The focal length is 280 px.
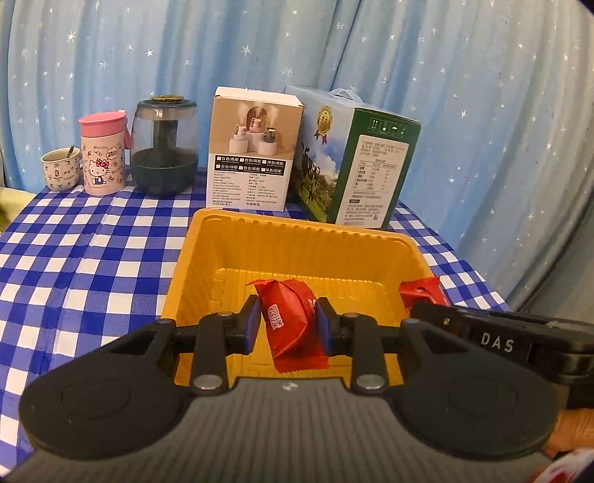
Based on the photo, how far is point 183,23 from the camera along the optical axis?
0.498m

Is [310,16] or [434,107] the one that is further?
[434,107]

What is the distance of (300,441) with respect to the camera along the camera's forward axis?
4.2cm

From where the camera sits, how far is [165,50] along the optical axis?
1.742ft

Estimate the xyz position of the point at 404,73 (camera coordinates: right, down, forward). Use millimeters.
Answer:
(304, -425, 593)

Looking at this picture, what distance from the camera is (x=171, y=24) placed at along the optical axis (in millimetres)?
494

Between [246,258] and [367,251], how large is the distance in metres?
0.148

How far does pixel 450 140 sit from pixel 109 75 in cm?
99.3

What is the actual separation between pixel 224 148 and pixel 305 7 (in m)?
0.369

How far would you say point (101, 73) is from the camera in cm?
54.4

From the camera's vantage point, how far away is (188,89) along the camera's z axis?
60.0 cm

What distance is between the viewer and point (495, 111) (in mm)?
622

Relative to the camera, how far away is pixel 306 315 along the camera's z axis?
131mm

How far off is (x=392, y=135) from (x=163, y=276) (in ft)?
1.159

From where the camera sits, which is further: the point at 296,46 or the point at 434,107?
the point at 434,107

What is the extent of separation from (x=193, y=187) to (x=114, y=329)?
1.057 feet

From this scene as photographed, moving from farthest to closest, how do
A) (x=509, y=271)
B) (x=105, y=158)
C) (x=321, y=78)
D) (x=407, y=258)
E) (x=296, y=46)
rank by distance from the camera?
(x=509, y=271), (x=321, y=78), (x=296, y=46), (x=105, y=158), (x=407, y=258)

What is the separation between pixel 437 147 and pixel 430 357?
79.7 centimetres

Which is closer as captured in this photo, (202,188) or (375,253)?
(375,253)

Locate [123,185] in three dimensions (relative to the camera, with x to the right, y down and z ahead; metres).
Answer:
(-0.308, -0.091, 0.443)

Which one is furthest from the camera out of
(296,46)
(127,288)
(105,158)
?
(296,46)

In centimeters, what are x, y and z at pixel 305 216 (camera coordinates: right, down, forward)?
(2.7, -3.2, 47.1)

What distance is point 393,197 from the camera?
42.5 centimetres
